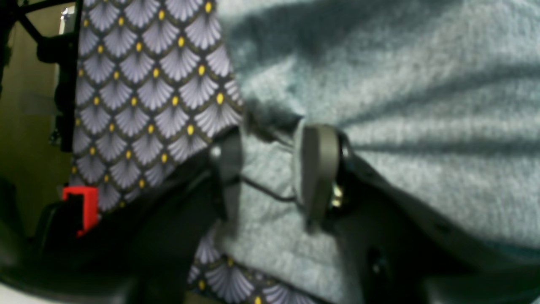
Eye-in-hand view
Question: For this image, is the camera closer to point (454, 89) or not, when compared with point (278, 265)? Yes or no?
Answer: yes

Question: How far is the grey knit @ (422, 105) to point (497, 169)?
Answer: around 4cm

Question: What's the camera depth reading for the grey knit @ (422, 105)?
Answer: around 10cm

